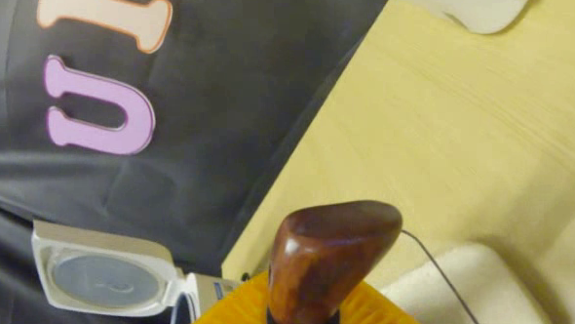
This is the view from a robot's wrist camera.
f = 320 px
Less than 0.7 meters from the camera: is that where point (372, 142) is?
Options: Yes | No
Yes
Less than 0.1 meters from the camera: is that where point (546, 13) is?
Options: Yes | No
No
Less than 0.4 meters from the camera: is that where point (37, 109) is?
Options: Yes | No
No
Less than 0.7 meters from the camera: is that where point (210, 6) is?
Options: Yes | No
Yes
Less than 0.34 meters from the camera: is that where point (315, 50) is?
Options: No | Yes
No
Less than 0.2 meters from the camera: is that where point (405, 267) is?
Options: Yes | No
No
